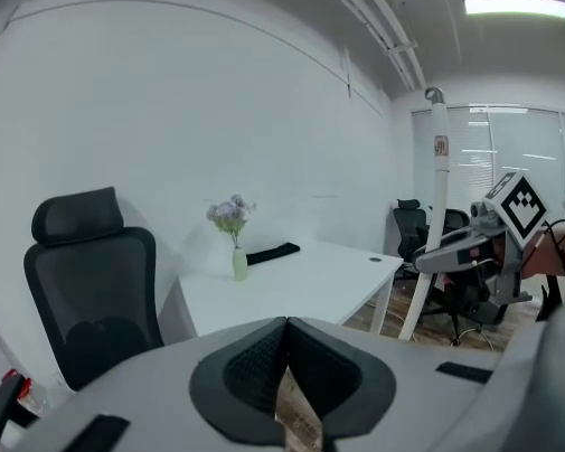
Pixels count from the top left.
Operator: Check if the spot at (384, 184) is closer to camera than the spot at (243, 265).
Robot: no
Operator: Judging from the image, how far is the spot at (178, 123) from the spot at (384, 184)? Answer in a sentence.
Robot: The vector from the spot at (178, 123) to the spot at (384, 184) has a length of 81.9 inches.
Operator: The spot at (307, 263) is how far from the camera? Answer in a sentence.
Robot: The camera sees the spot at (307, 263) at a depth of 29.8 inches.
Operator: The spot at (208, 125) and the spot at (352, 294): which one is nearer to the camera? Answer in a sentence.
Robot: In the comparison between the spot at (208, 125) and the spot at (352, 294), the closer to the camera is the spot at (352, 294).
